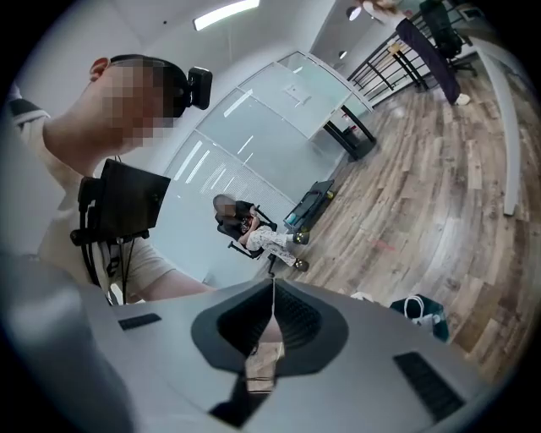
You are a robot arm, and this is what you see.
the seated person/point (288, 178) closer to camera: The seated person.
